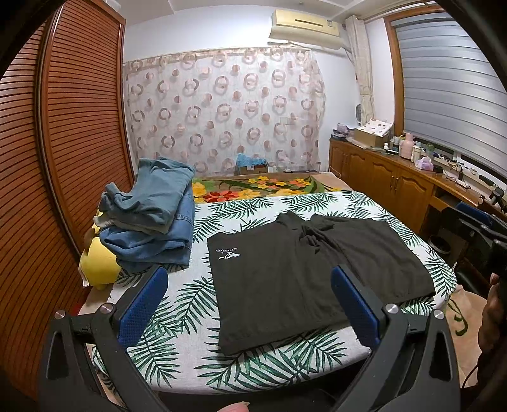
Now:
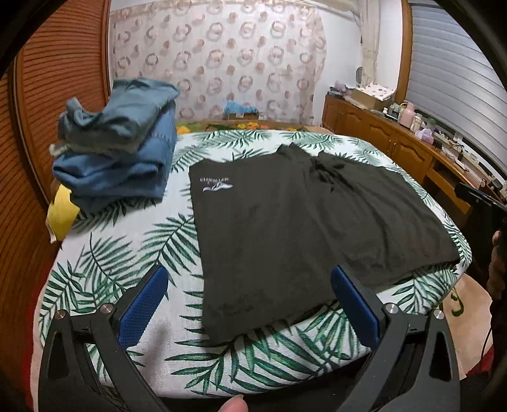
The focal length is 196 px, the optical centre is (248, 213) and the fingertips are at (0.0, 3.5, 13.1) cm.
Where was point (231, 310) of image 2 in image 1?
[237, 337]
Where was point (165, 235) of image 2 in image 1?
[193, 292]
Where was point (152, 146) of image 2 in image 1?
[179, 227]
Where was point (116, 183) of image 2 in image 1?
[154, 254]
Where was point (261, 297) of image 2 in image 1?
[256, 329]
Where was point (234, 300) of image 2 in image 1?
[238, 331]
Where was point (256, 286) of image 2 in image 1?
[253, 322]
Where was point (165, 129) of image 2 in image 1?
[187, 210]
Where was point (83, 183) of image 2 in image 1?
[129, 253]
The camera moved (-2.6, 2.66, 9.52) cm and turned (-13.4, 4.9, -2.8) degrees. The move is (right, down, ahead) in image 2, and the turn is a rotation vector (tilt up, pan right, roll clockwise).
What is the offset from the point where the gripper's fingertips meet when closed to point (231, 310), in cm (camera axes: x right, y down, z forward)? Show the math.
In image 1: (237, 337)
Lens distortion: too large to triangulate
Depth by eye ≈ 13.1 cm
Right of the camera ≈ -1.3 cm
Down from the camera ≈ 7.1 cm
From the fingertips = (right, down, depth) − fingertips = (-1.3, 7.1, 13.1) − (0.0, 3.5, 13.1) = (-1.3, 3.6, 0.0) cm
Would closing now pinch that exact spot? no
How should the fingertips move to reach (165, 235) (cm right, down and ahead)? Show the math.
In image 1: (193, 292)
Lens distortion: too large to triangulate
Depth by eye ≈ 19.3 cm
Right of the camera ≈ -8.8 cm
Down from the camera ≈ 2.4 cm
From the fingertips = (right, down, depth) − fingertips = (-8.8, 2.4, 19.3) − (0.0, 3.5, 13.1) = (-8.8, -1.1, 6.2) cm
Would closing now pinch that exact spot? no
